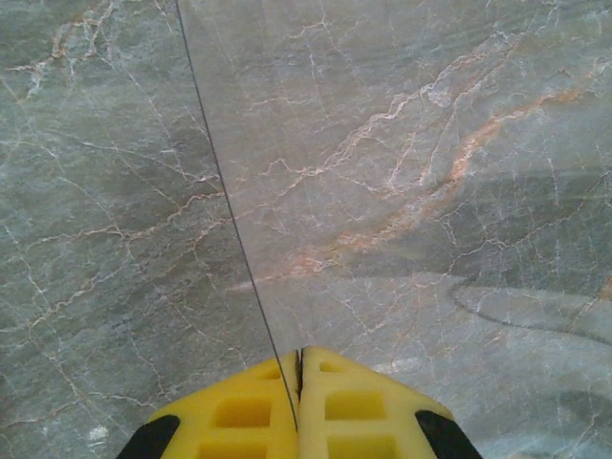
1. The spot at pixel x=283, y=296 and the grey tabletop at x=96, y=239: distance in inches?
2.5 in.
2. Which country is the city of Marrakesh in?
Marrakesh is in Morocco.
3. Depth estimate for the spot at pixel x=532, y=232, please. I need it in inches.
6.5 in.
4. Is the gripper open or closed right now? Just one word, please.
Closed
5. closest to cam between the spot at pixel x=586, y=45 and the grey tabletop at x=96, y=239?
The grey tabletop at x=96, y=239.
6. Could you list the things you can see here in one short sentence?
I can see gripper fingers, a veined stone-look surface, and what looks like a clear sheet with a straight edge.
7. Does the spot at pixel x=63, y=208 appear deeper in the image than the spot at pixel x=283, y=296? Return a boolean.
False
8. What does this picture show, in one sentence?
It shows a yellow two-fingered gripper over a grey-green, marble-like surface with pale and orange veins, partly seen through what looks like a transparent sheet.
